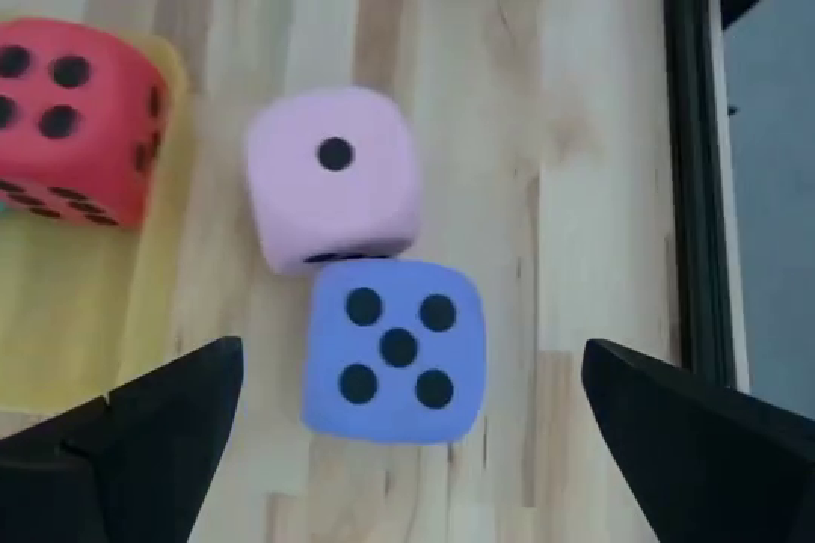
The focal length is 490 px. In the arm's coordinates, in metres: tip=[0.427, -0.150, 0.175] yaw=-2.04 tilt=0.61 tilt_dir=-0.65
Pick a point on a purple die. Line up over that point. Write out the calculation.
Purple die: pixel (393, 350)
Where the gripper would land: (364, 373)
Gap right in the picture ≈ 0.013 m
Gap up in the picture ≈ 0.010 m
Picture right, in the arm's axes = (cos(yaw), sin(yaw)) = (cos(-2.04), sin(-2.04)) = (-0.452, -0.892)
Picture up, in the arm's axes = (-sin(yaw), cos(yaw)) = (0.892, -0.452)
Move = gap right × picture right + gap up × picture up = 0.013 × (-0.452, -0.892) + 0.010 × (0.892, -0.452) = (0.003, -0.016) m
Goal = tip + move = (0.427, -0.150) + (0.003, -0.016) = (0.430, -0.166) m
Length of the move = √(0.003² + (-0.016)²) = 0.016 m
Lined up before the move (within 0.02 m)? 0.016 < 0.02, so yes
